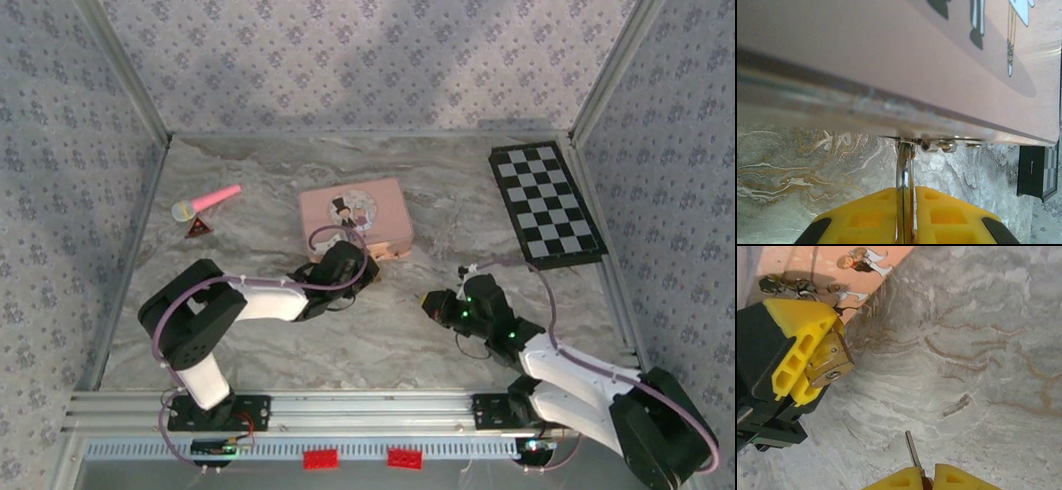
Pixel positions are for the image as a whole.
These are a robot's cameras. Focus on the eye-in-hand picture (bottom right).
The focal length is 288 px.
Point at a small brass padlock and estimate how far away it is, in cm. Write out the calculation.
Location: (831, 364)
Edge pixels: (805, 373), (846, 346)
Size in pixels = sqrt((846 - 805)^2 + (373 - 346)^2) = 49 px
True size: about 3.0 cm
Distance = focal length * true size / size in pixels = 288 * 3.0 / 49 = 17.6 cm
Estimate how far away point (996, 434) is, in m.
0.14
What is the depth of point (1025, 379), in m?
0.13
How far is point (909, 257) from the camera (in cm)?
19.8
